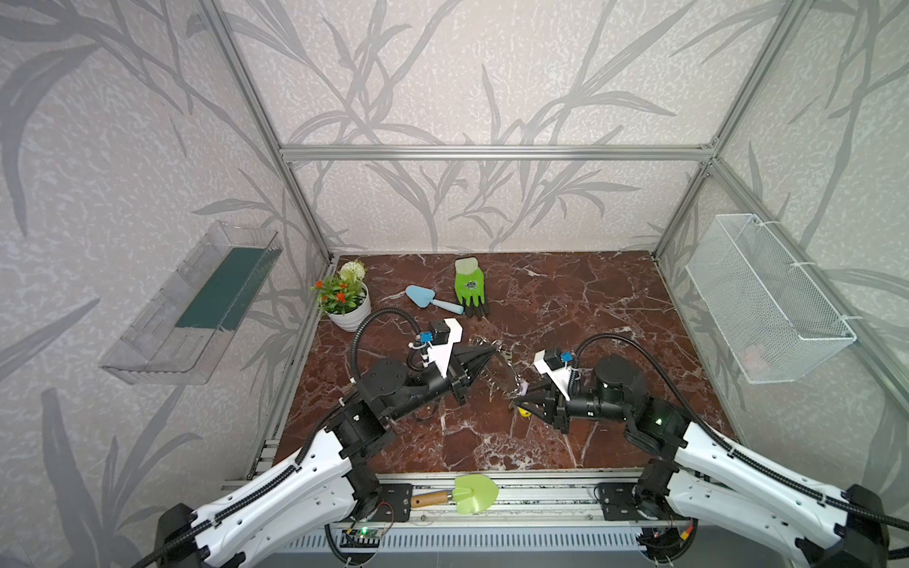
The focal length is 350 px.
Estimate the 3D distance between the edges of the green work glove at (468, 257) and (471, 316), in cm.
22.6
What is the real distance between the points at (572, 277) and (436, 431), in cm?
65.5
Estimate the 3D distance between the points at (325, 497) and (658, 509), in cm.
60.1
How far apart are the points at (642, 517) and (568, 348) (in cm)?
41.5
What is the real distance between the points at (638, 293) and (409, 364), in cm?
84.8
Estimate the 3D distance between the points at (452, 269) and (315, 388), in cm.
54.4
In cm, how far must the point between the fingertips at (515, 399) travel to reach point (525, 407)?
2.6
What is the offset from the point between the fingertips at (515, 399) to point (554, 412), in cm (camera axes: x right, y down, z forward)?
6.5, 0.6, -5.0
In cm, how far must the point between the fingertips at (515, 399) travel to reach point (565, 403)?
10.9
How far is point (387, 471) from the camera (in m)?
0.797
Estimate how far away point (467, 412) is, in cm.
88.2
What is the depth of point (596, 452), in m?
0.823
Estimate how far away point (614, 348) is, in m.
0.996
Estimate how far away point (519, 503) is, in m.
0.765
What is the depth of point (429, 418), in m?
0.873
